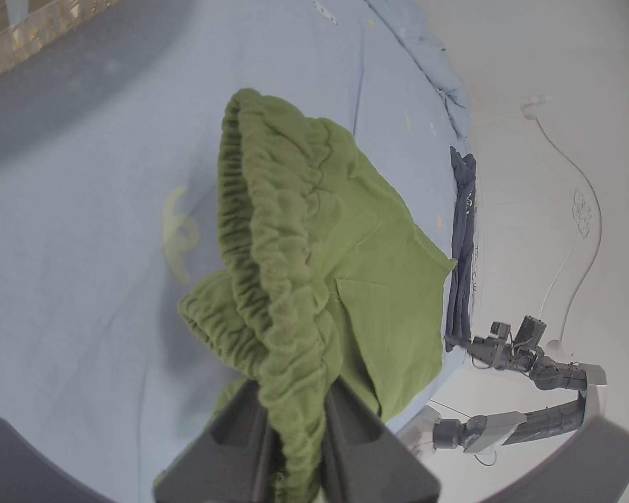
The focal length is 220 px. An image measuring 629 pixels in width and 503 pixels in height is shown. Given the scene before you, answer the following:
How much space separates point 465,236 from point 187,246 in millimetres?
763

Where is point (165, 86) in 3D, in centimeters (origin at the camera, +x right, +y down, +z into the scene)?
(-9.0, -10.3, 9.3)

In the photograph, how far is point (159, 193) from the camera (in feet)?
0.32

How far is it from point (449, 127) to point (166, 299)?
0.97 meters

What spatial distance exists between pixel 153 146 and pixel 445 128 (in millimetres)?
829

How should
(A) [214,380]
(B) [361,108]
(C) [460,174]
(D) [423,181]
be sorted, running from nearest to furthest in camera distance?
(A) [214,380], (B) [361,108], (D) [423,181], (C) [460,174]

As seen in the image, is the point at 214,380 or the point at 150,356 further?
the point at 214,380

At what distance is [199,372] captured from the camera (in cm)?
11.3

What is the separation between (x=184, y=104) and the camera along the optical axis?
0.339 ft

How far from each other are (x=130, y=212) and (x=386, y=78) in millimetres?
417

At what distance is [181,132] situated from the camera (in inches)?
4.12

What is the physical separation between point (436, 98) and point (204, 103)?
0.80 metres

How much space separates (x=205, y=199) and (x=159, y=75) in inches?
3.52

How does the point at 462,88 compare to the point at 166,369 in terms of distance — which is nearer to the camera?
the point at 166,369

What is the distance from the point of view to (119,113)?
0.08 m

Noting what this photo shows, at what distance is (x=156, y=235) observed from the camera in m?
0.10

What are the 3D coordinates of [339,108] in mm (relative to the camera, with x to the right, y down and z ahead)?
(29, -153, 207)

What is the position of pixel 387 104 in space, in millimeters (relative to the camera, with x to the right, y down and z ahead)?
(119, -232, 295)

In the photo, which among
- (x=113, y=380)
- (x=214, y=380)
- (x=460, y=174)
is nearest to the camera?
(x=113, y=380)

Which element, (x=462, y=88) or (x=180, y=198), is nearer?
(x=180, y=198)

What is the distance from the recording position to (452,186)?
583 millimetres

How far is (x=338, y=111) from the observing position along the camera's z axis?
0.21m

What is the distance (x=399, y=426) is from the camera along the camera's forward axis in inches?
14.48
